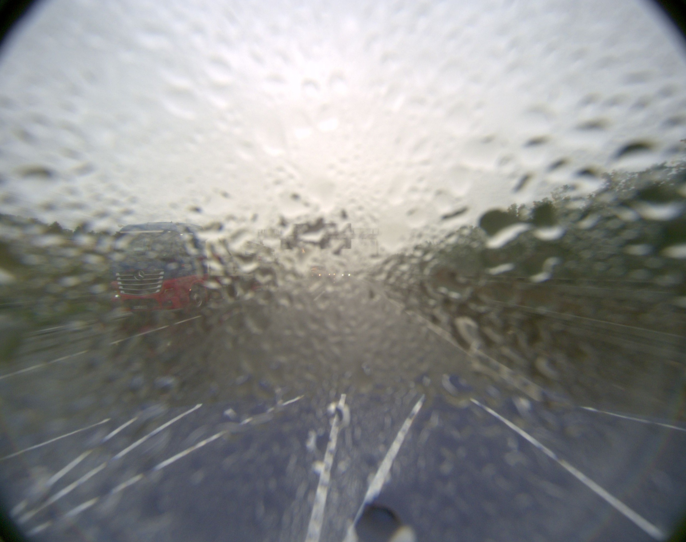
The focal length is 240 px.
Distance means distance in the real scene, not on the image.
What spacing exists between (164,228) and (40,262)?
1301 centimetres

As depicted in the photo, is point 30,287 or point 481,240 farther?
point 481,240

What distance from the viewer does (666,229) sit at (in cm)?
2224

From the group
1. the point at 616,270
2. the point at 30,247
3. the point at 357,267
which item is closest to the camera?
the point at 357,267

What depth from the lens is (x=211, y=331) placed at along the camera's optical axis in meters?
6.89

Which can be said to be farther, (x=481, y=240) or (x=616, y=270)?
(x=481, y=240)

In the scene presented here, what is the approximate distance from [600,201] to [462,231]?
33988 mm

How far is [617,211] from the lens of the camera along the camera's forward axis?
2825cm

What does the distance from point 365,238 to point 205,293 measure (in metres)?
34.8

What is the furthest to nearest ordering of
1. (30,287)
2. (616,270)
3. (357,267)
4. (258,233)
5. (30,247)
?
(258,233), (616,270), (30,247), (30,287), (357,267)

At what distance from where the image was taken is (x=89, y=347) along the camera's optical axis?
5.73 meters

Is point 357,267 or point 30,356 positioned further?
point 30,356

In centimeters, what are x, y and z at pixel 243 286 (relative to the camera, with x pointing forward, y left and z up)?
(1572, 655, -85)

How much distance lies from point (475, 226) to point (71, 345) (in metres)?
69.9

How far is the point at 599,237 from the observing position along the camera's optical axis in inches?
1201

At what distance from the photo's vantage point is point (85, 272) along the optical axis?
1632cm

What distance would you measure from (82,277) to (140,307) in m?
11.7

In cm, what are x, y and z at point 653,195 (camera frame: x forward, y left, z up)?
(2590, -3324, 839)

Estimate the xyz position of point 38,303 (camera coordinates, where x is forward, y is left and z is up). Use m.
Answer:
(11.82, 15.00, -1.47)

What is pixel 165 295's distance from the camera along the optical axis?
29.1 ft

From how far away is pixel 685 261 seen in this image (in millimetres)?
20350

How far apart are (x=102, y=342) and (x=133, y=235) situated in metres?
4.78

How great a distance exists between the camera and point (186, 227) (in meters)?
9.92
